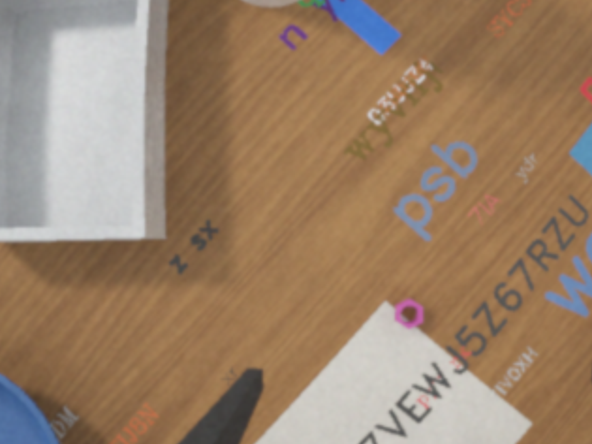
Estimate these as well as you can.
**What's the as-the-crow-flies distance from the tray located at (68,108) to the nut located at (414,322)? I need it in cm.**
~15.6 centimetres

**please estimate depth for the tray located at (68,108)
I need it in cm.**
~22.4 centimetres

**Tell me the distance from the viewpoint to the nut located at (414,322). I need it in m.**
~0.214 metres

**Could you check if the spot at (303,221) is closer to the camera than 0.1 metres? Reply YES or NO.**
NO

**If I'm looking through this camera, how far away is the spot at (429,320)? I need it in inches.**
~8.6 inches

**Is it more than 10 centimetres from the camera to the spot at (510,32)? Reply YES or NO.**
YES

